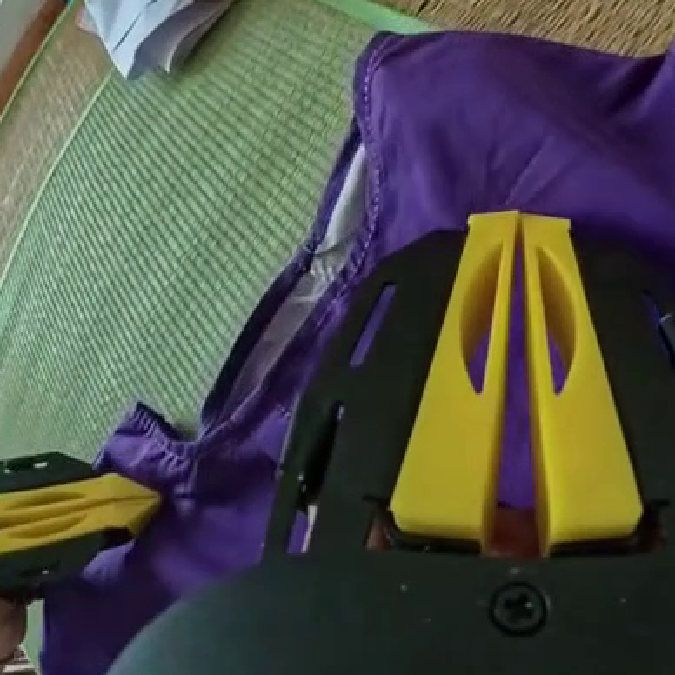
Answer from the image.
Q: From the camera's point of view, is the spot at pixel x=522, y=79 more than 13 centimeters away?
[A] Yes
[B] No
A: A
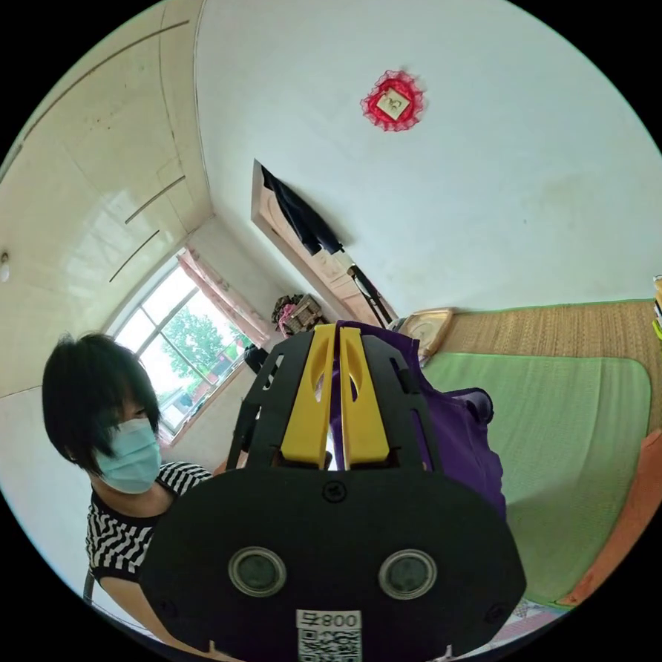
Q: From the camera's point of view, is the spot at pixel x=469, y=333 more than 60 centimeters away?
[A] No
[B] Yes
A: B
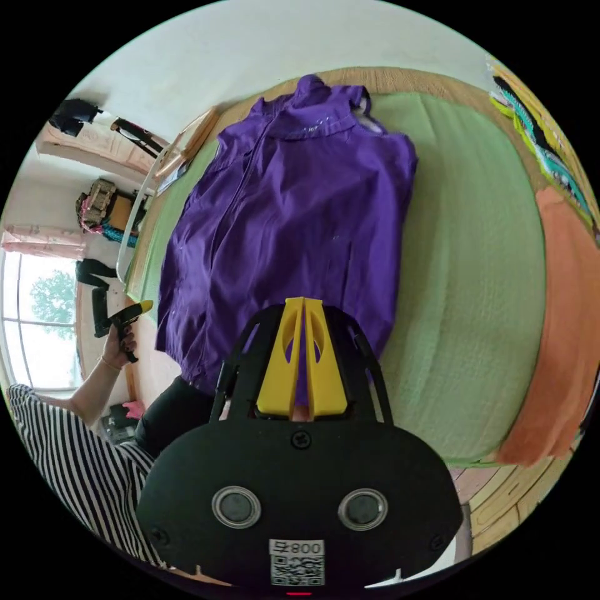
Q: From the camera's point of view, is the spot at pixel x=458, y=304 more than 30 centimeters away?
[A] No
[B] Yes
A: A
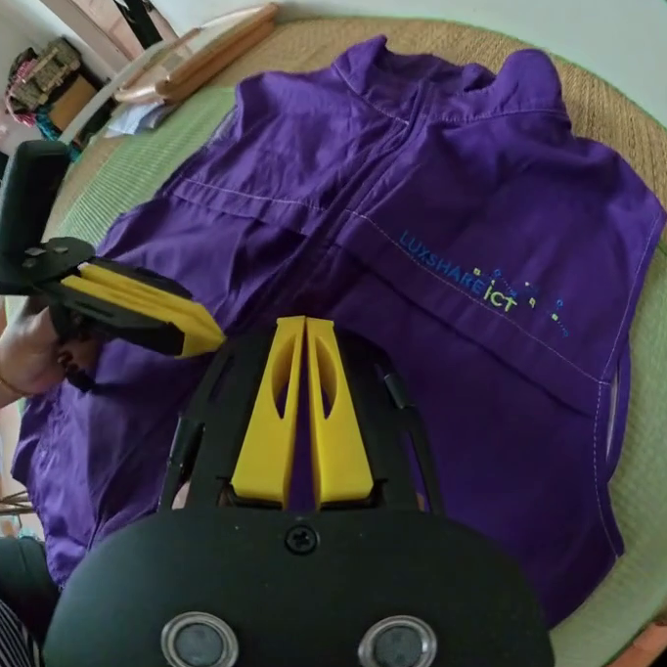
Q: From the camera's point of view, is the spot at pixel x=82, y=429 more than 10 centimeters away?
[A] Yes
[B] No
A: A
